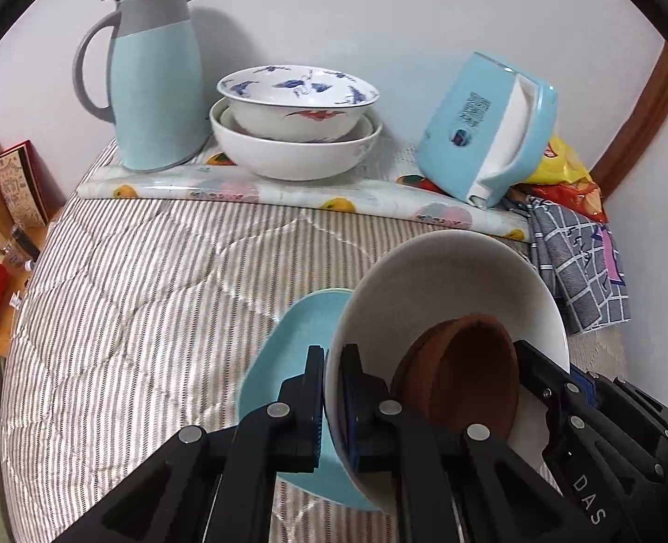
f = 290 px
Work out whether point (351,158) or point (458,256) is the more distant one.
Point (351,158) is the more distant one.

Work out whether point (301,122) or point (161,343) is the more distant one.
Point (301,122) is the more distant one.

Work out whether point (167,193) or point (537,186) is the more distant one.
Point (537,186) is the more distant one.

